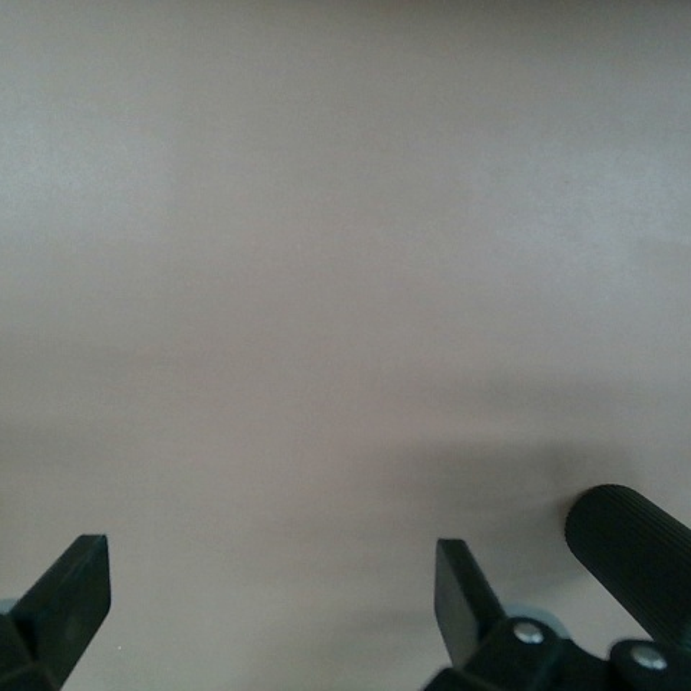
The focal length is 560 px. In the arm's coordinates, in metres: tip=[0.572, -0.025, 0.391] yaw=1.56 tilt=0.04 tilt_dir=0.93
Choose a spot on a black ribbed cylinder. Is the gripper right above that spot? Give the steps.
Black ribbed cylinder: at (690, 596)
Spot straight below the gripper: (286, 352)
Gap right in the picture ≈ 0.306 m
Gap up in the picture ≈ -0.166 m
Picture right, in the arm's axes = (cos(yaw), sin(yaw)) = (cos(1.56), sin(1.56)) = (0.011, 1.000)
Picture up, in the arm's axes = (-sin(yaw), cos(yaw)) = (-1.000, 0.011)
Move = gap right · picture right + gap up · picture up = 0.306 · (0.011, 1.000) + (-0.166) · (-1.000, 0.011) = (0.169, 0.304) m
New position = tip + move = (0.572, -0.025) + (0.169, 0.304) = (0.741, 0.279) m
Length of the move = √(0.169² + 0.304²) = 0.348 m
Lined up (within 0.02 m)? 0.348 ≥ 0.02, so no
